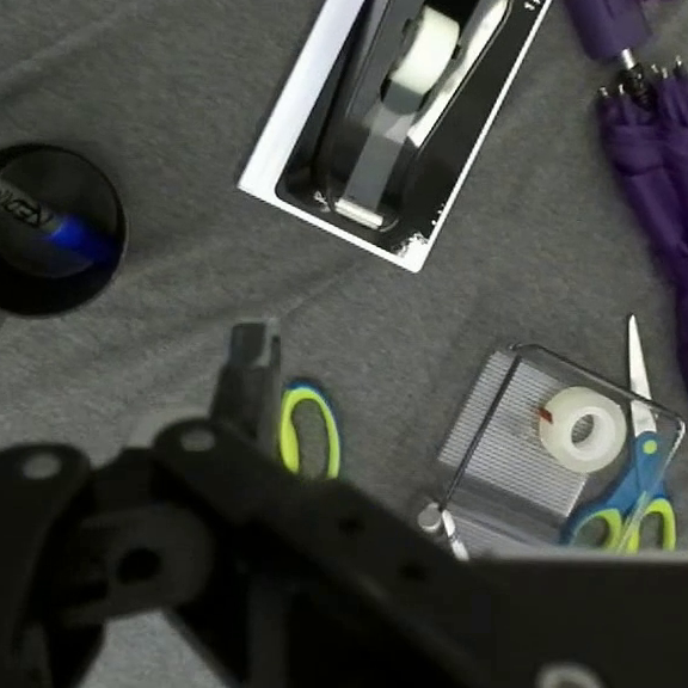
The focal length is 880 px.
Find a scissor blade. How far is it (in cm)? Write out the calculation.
Pixel: (636, 345)
Opposite edges: (631, 315), (641, 396)
Apparent span = √((641 − 631)² + (396 − 315)²) = 82 px
Physical span ≈ 5.8 cm
Distance from the camera = focal length × physical span ÷ apparent span = 880 × 5.8 ÷ 82 = 62.2 cm
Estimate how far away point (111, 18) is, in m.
0.498
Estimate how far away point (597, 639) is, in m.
0.079
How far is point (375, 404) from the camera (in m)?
0.570
